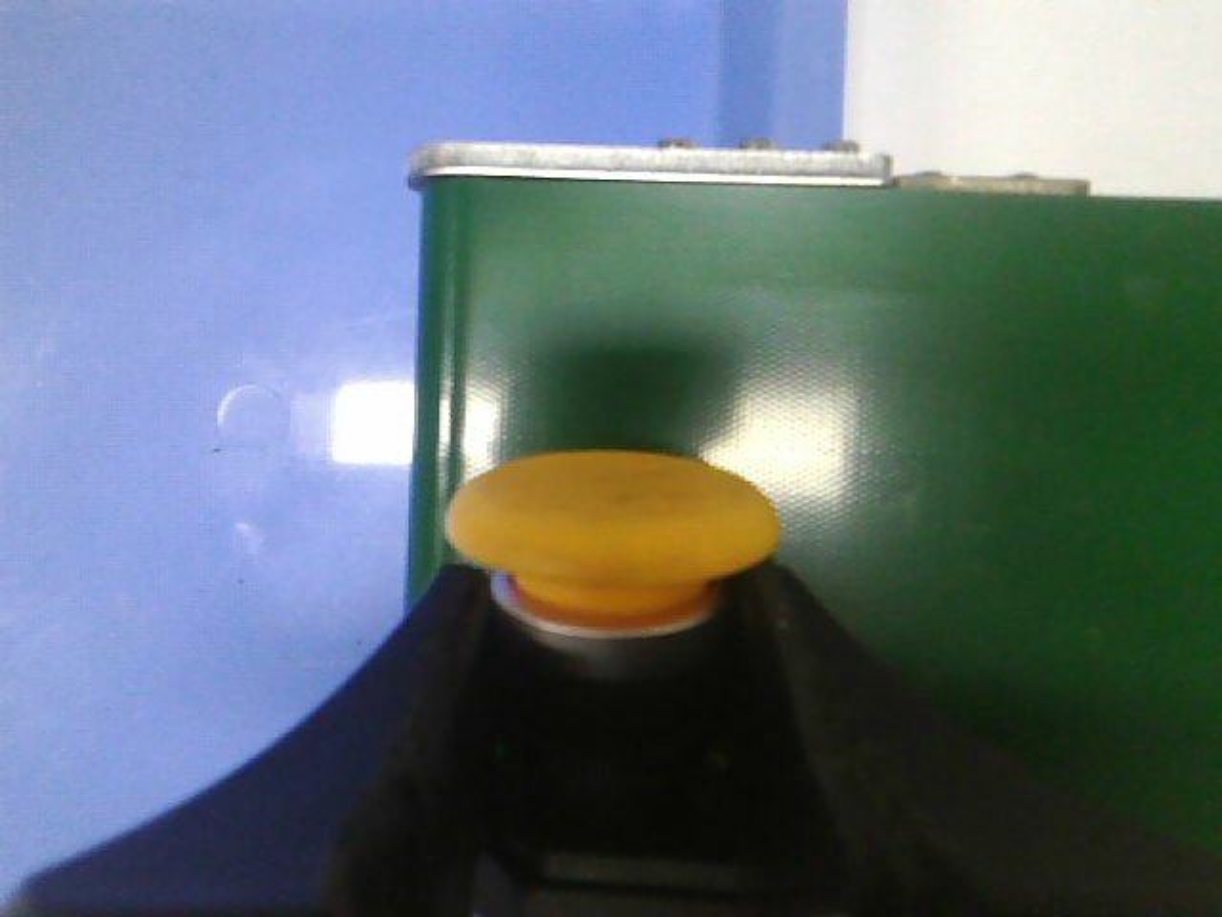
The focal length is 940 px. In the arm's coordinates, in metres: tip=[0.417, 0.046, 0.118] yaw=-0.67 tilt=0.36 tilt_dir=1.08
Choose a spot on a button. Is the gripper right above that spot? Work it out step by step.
Button: at (611, 522)
Going straight down, the gripper lands at: (609, 688)
Offset right in the image ≈ 0.000 m
Offset up in the image ≈ 0.021 m
Image right, in the arm's axes = (cos(yaw), sin(yaw)) = (cos(-0.67), sin(-0.67)) = (0.784, -0.621)
Image up, in the arm's axes = (-sin(yaw), cos(yaw)) = (0.621, 0.784)
Move = offset right · image right + offset up · image up = 0.000 · (0.784, -0.621) + 0.021 · (0.621, 0.784) = (0.013, 0.016) m
Target = tip + move = (0.417, 0.046) + (0.013, 0.016) = (0.430, 0.062) m
Distance to move = √(0.013² + 0.016²) = 0.021 m
Lined up (within 0.02 m)? 0.021 ≥ 0.02, so no
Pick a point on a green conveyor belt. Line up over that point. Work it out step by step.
Green conveyor belt: at (917, 480)
Going straight down, the gripper lands at: (609, 688)
Offset right in the image ≈ 0.046 m
Offset up in the image ≈ 0.026 m
Image right, in the arm's axes = (cos(yaw), sin(yaw)) = (cos(-0.67), sin(-0.67)) = (0.784, -0.621)
Image up, in the arm's axes = (-sin(yaw), cos(yaw)) = (0.621, 0.784)
Move = offset right · image right + offset up · image up = 0.046 · (0.784, -0.621) + 0.026 · (0.621, 0.784) = (0.052, -0.008) m
Target = tip + move = (0.417, 0.046) + (0.052, -0.008) = (0.469, 0.038) m
Distance to move = √(0.052² + (-0.008)²) = 0.053 m
Already lined up (within 0.02 m)? 0.053 ≥ 0.02, so no
